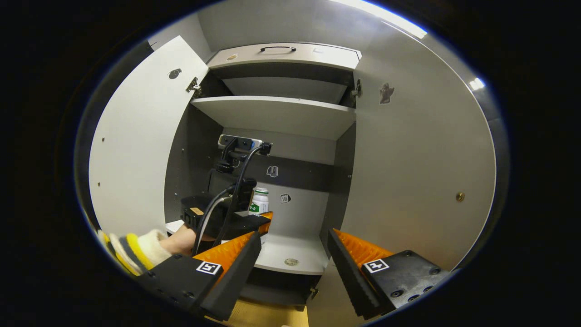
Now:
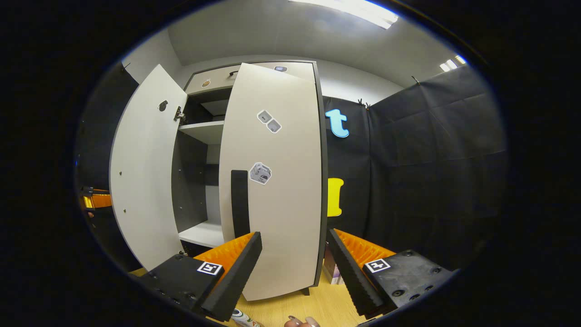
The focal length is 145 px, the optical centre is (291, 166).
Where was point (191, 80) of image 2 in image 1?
[216, 55]
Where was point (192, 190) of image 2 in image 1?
[194, 177]
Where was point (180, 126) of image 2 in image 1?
[193, 99]
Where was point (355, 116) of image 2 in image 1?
hidden
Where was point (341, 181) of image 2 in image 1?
hidden
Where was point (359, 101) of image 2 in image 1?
hidden
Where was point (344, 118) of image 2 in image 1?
hidden
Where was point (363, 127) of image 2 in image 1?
hidden
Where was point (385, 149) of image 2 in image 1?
hidden
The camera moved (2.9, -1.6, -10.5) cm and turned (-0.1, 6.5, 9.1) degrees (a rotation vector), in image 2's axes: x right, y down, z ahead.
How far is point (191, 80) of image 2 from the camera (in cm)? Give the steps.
Same point in image 1: (216, 55)
Lens distortion: too large to triangulate
Estimated depth ≈ 39.0 cm
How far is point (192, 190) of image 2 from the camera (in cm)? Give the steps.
Same point in image 1: (194, 177)
Lens distortion: too large to triangulate
Estimated depth ≈ 49.8 cm
